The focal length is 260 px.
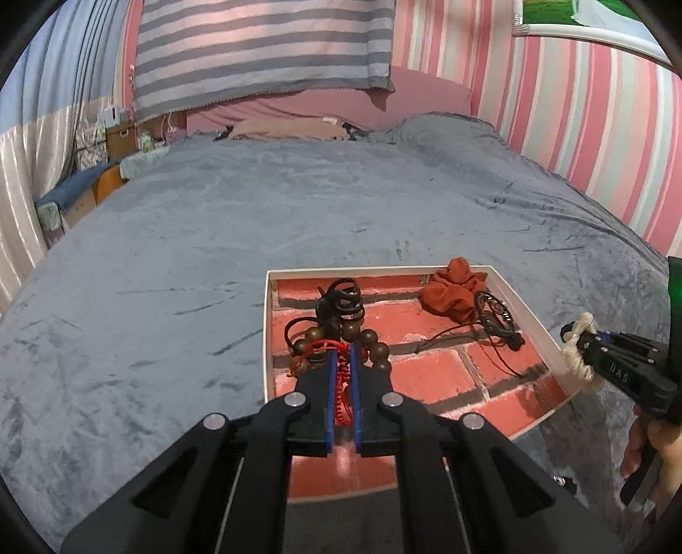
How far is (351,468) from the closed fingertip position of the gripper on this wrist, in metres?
0.117

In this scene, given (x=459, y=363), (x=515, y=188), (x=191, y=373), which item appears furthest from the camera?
(x=515, y=188)

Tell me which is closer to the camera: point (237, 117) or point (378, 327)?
point (378, 327)

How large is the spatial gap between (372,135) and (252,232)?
4.265ft

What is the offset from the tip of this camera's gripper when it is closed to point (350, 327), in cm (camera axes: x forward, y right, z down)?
(13.0, 0.8, 1.3)

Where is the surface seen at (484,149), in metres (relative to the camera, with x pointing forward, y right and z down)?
(1.072, 0.726, -0.663)

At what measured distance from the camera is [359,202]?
0.572 m

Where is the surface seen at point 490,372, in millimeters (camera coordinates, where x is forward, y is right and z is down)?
(248, 167, 104)

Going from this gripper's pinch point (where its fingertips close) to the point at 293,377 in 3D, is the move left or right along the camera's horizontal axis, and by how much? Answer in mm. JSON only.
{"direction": "left", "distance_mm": 44}

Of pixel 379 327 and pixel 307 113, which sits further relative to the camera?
pixel 307 113

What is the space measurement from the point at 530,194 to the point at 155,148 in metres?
2.057

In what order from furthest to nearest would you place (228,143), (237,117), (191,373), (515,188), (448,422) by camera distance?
(237,117), (228,143), (515,188), (191,373), (448,422)

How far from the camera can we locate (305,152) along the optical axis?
0.938 m

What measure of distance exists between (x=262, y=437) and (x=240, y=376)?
18.5cm

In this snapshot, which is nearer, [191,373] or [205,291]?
[191,373]

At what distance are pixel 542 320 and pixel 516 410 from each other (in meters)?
0.187

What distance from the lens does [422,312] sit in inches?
12.52

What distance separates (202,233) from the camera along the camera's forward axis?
41.4 cm

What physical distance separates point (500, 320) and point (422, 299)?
0.108 metres

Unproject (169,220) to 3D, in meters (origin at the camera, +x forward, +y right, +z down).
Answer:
(0.444, -0.354, -0.122)

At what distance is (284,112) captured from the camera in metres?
1.379

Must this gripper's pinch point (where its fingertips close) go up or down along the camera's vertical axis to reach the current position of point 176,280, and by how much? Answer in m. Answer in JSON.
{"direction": "up", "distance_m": 0.034}

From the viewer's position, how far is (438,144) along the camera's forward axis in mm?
1073

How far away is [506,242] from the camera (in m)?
0.508

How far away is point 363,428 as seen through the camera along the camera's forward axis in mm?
68

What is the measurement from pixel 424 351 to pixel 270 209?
15.81 inches

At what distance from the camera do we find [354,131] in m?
1.478
